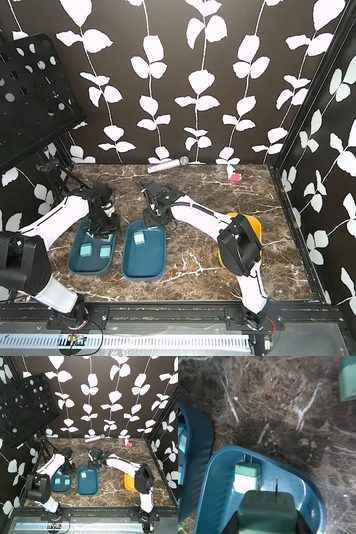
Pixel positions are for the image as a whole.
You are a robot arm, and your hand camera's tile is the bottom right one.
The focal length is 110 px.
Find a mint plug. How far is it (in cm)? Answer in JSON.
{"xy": [266, 526], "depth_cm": 7.1}
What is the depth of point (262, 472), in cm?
20.3
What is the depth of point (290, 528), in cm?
7.0
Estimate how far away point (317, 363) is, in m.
0.161
